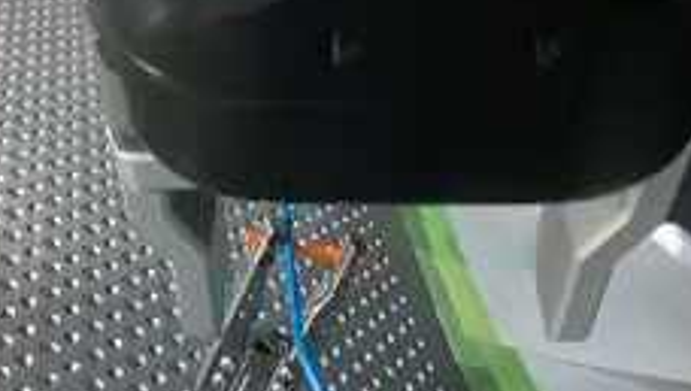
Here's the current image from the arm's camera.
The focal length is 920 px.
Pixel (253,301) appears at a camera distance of 25.8 centimeters.
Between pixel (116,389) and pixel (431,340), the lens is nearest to pixel (116,389).
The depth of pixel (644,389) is 59.7 centimeters.
